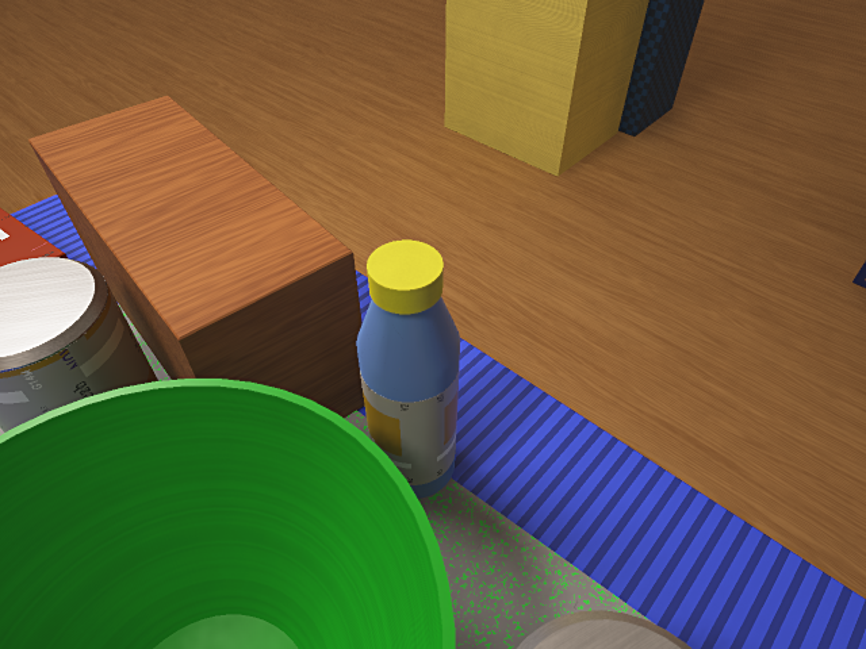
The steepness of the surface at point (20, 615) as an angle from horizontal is 62 deg.
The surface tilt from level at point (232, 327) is 90 deg.
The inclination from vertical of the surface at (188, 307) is 90 deg.
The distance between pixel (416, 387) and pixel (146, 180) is 20 centimetres.
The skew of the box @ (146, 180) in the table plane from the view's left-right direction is 50 deg.
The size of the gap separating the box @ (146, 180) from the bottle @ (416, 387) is 3 centimetres.
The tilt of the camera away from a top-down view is 44 deg.
